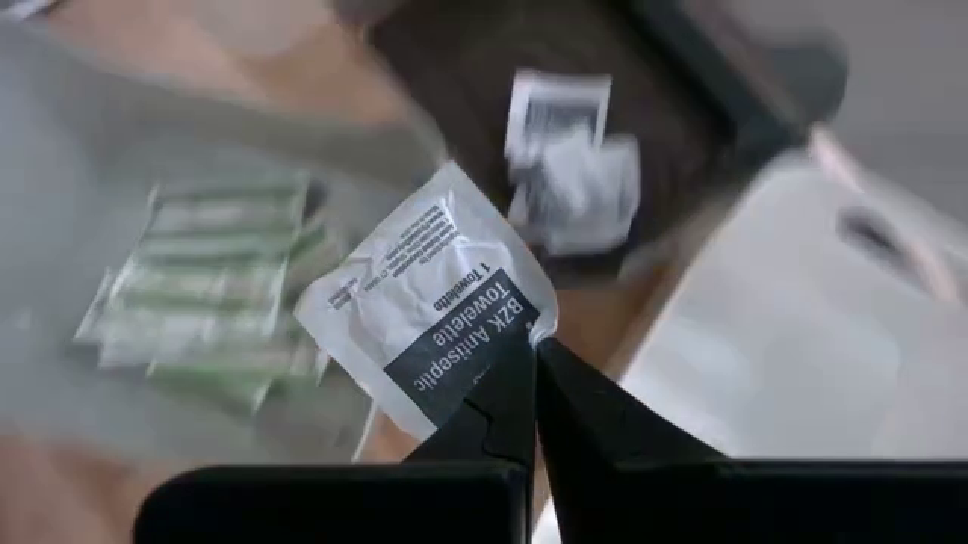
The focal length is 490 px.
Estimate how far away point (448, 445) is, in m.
0.062
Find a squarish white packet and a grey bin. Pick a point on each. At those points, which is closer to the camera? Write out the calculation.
Squarish white packet: pixel (434, 296), depth ≈ 11.5 cm
Grey bin: pixel (109, 133), depth ≈ 24.4 cm
Compare the depths: 11.5 < 24.4
Answer: squarish white packet
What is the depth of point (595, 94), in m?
0.251
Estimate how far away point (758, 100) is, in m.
0.222
